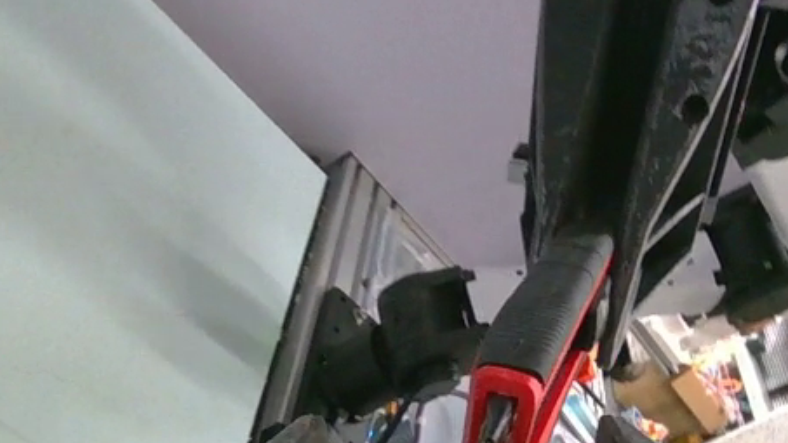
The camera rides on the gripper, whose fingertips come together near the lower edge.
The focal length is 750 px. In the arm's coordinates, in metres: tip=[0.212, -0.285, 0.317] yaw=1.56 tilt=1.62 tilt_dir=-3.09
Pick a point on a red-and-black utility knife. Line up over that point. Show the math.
Red-and-black utility knife: pixel (541, 332)
Going straight down, the gripper lands at: (461, 424)
Gap right in the image ≈ 0.000 m
Gap up in the image ≈ 0.012 m
Image right, in the arm's axes = (cos(yaw), sin(yaw)) = (cos(1.56), sin(1.56)) = (0.011, 1.000)
Image up, in the arm's axes = (-sin(yaw), cos(yaw)) = (-1.000, 0.011)
Move = gap right × image right + gap up × image up = 0.000 × (0.011, 1.000) + 0.012 × (-1.000, 0.011) = (-0.012, 0.000) m
Goal = tip + move = (0.212, -0.285) + (-0.012, 0.000) = (0.200, -0.285) m
Distance to move = √((-0.012)² + 0.000²) = 0.012 m
Lined up before the move (within 0.02 m)? 0.012 < 0.02, so yes
